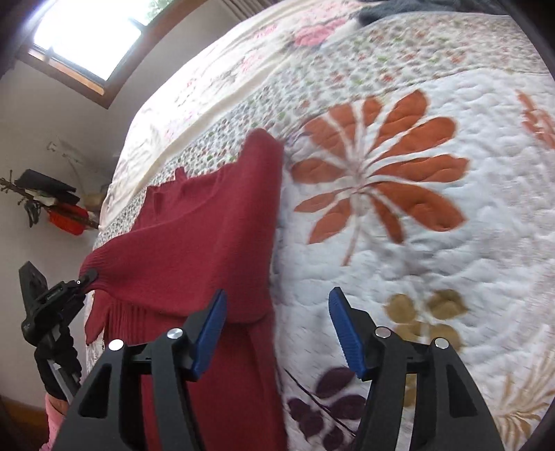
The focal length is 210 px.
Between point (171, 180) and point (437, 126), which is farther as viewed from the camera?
point (171, 180)

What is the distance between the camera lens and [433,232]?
4.16 inches

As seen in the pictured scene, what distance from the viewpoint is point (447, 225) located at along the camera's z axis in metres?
0.100

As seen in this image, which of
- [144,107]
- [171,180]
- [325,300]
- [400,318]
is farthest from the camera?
[144,107]

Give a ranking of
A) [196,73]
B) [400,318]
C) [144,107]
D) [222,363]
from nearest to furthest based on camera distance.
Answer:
[400,318] < [222,363] < [196,73] < [144,107]

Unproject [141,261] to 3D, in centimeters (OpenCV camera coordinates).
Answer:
(-18.5, 3.5, 24.4)

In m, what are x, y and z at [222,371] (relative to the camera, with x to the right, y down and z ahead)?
(-0.051, 0.125, 0.162)

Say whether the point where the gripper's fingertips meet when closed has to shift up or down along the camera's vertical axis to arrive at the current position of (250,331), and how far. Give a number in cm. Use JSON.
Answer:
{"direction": "down", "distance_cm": 3.6}

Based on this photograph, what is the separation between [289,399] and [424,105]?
0.257m

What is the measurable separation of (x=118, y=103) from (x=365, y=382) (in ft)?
7.505

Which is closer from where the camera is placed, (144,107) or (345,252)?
(345,252)

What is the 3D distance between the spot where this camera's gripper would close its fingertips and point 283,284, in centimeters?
3.3

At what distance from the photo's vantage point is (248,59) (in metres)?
0.393

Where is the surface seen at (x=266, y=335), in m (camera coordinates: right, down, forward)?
(-0.008, 0.075, 0.147)

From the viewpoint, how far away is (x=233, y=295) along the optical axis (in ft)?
0.483

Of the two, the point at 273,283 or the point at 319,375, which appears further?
the point at 273,283

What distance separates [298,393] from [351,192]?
15.2cm

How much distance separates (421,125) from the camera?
4.84 inches

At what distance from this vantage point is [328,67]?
0.668 feet

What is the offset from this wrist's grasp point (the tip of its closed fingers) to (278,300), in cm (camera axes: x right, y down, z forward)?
(-0.1, 1.3, 3.0)

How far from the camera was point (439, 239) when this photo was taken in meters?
0.103

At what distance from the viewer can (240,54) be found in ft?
1.442

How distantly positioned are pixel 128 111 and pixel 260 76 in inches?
75.25

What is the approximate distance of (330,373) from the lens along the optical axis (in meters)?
0.116

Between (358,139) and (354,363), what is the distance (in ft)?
0.527

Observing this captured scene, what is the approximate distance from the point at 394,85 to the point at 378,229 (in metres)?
0.152

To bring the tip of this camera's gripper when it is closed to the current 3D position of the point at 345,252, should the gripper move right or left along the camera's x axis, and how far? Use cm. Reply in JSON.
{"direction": "right", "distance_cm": 4.6}
